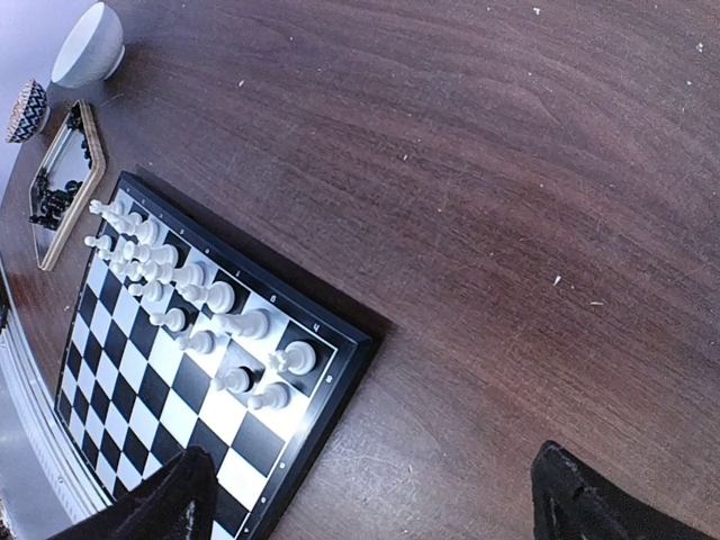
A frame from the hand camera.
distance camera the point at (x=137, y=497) 0.062 m
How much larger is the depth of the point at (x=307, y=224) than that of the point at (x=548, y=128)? 0.046 m
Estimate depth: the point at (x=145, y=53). 0.345 m
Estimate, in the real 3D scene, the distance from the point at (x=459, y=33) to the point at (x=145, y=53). 0.359 m
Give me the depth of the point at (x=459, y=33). 0.209 m
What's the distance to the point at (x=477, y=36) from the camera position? 0.204 m
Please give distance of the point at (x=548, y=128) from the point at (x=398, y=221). 0.099 m
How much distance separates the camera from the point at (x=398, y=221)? 0.208 m
